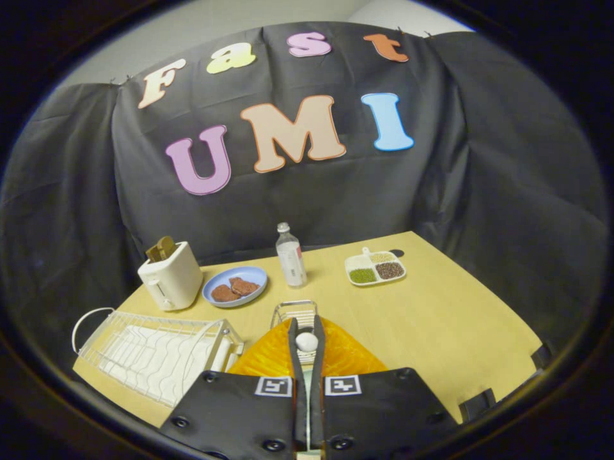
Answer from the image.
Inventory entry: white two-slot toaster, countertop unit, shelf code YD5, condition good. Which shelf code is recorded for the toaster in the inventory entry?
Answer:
YD5
How do the white toaster @ (x=171, y=276) and the point @ (x=306, y=342) compare, which is closer to the camera?
Answer:
the point @ (x=306, y=342)
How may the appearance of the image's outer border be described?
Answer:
Dark, with rounded fisheye vignetting
Estimate how far from the lens the point @ (x=351, y=354) is. Report lengths in cm.
Answer:
9 cm
Tell me how far it is between the point @ (x=306, y=342) and the point @ (x=351, y=354). Report lengths in cm.
Answer:
3 cm
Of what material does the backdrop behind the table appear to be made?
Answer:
Black fabric
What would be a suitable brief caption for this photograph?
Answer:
Gripper above a table with kitchen items
